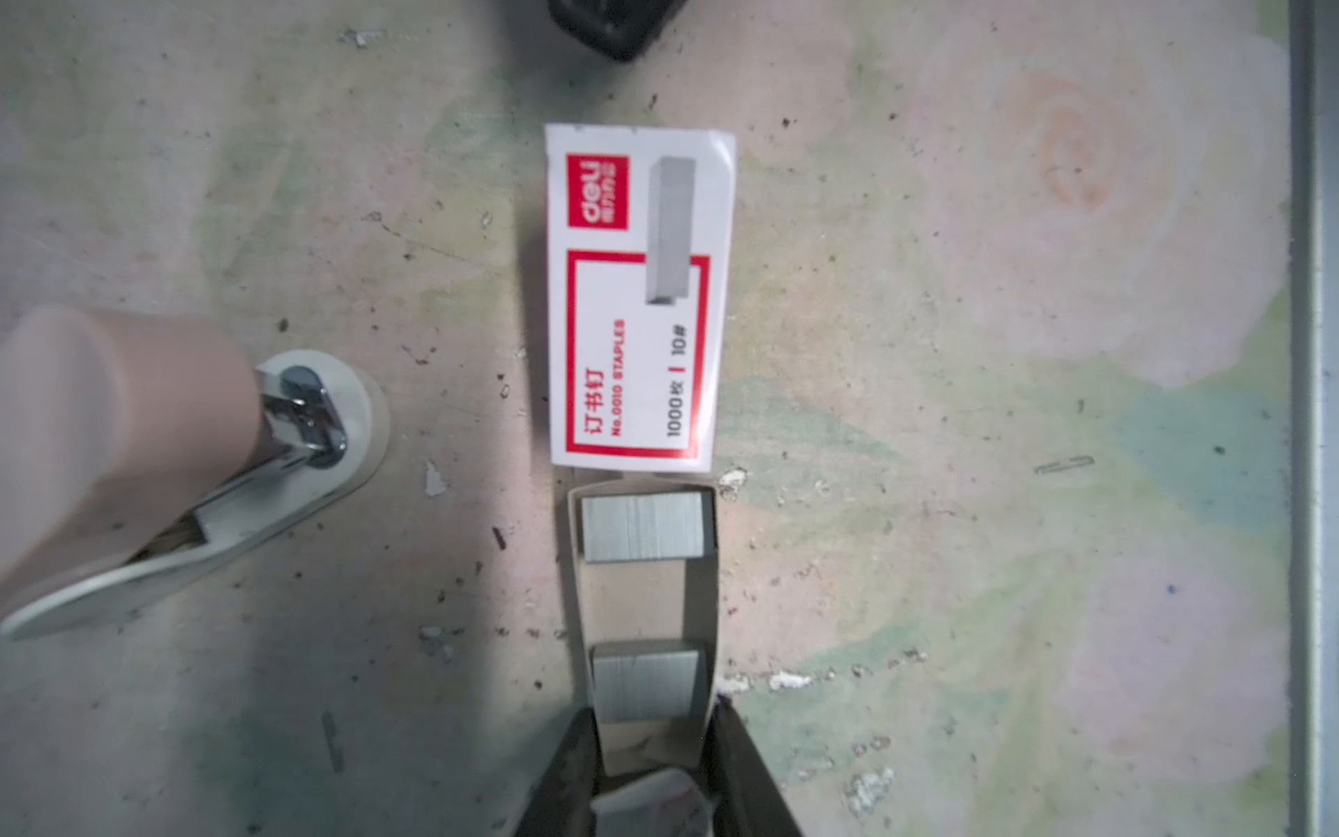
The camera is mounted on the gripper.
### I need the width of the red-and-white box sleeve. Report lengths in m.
about 0.030 m

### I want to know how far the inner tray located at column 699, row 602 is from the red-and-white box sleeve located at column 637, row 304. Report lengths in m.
about 0.056 m

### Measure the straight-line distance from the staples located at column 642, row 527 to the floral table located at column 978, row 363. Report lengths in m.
about 0.079 m

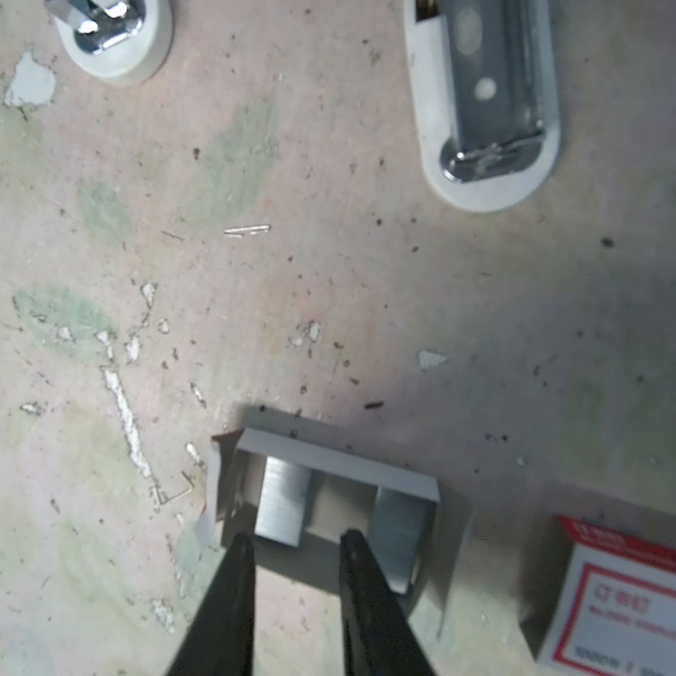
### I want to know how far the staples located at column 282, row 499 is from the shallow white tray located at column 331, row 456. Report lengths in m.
about 0.017 m

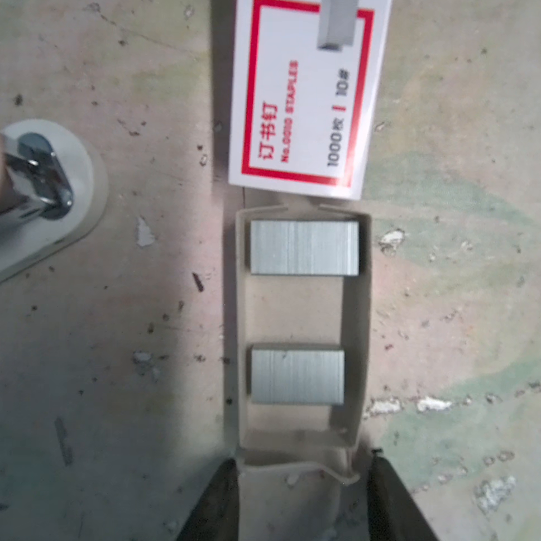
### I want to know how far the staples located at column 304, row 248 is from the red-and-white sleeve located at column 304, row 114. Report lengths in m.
about 0.029 m

